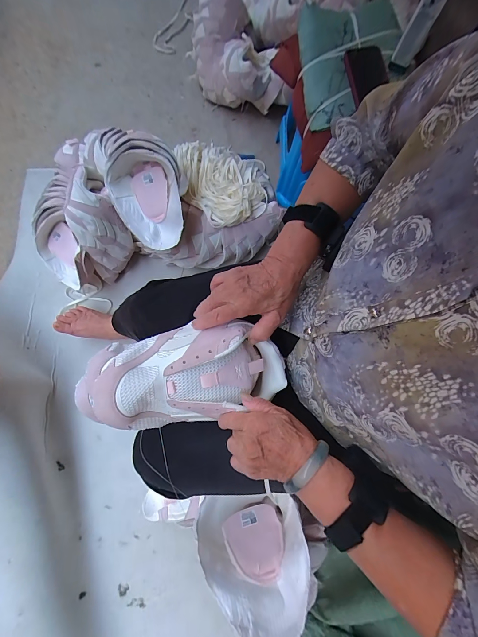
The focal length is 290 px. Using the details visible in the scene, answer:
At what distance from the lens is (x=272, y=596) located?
34.5cm

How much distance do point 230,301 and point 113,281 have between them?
0.612 meters

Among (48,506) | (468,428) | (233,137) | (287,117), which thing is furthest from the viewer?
(233,137)

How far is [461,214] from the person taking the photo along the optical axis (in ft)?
0.679

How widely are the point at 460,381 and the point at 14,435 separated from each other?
818 millimetres

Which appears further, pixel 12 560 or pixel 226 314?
pixel 12 560

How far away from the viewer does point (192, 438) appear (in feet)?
1.267

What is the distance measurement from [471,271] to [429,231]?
0.047 meters

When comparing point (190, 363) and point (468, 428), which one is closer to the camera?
point (468, 428)

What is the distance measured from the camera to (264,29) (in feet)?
3.245

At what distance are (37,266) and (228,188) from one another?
2.085ft

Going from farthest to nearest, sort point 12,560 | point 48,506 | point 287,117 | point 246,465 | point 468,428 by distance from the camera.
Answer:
point 287,117, point 48,506, point 12,560, point 246,465, point 468,428

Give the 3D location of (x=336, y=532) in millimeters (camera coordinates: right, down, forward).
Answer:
(93, 205, 275)

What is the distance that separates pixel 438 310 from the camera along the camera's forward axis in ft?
0.669

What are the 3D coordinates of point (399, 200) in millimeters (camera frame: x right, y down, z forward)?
(139, -103, 248)

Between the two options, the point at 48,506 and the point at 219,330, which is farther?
the point at 48,506

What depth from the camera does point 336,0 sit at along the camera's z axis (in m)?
0.874

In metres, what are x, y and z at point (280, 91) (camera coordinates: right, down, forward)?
(0.133, -0.730, 0.924)

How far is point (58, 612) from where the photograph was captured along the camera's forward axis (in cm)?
59.7

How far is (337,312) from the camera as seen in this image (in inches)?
11.03

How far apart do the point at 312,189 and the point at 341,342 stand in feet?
0.629

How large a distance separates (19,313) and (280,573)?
0.863 metres

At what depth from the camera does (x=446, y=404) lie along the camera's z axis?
194 millimetres
